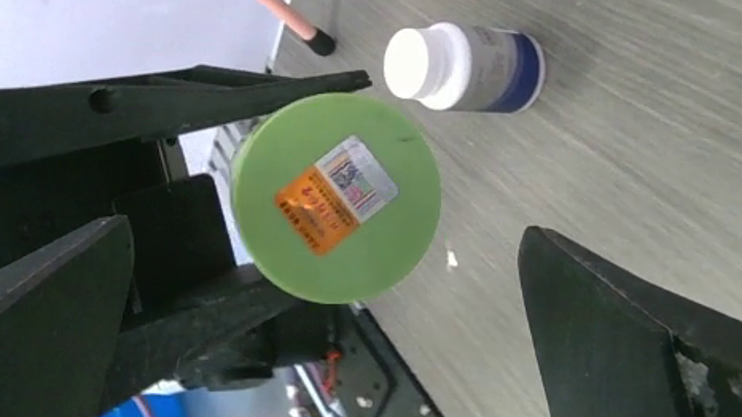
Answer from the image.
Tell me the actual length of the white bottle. The span of the white bottle along its longest direction is 9.6 cm.
